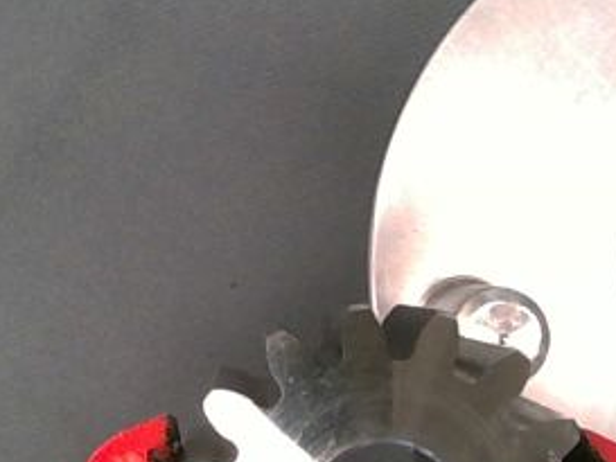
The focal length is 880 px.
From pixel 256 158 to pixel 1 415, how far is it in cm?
6.2

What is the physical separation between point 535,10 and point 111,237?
3.16 inches

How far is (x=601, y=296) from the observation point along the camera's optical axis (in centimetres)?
14.6

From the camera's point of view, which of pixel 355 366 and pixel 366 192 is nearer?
pixel 355 366

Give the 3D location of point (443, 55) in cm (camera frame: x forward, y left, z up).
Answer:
(14.4, -2.2, 2.9)

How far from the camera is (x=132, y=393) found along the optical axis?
0.148 meters

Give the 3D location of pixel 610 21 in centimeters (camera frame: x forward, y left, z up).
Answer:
(14.5, -4.9, 3.4)

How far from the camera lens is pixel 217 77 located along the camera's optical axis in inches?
5.95

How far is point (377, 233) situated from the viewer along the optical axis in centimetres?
14.4

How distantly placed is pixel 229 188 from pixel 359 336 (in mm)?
68

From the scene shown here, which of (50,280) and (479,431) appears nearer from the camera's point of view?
(479,431)

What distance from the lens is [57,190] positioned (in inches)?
5.88

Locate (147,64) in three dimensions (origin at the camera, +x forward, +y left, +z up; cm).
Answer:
(15.1, 2.8, 2.9)

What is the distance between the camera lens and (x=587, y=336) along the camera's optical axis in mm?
146

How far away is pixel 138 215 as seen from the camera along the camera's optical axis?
15.0 cm

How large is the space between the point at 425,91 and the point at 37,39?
6.7 centimetres

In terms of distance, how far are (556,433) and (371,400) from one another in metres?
0.019

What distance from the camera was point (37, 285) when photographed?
14.8cm

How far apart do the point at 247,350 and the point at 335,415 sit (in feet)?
0.219

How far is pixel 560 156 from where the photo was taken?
145 millimetres
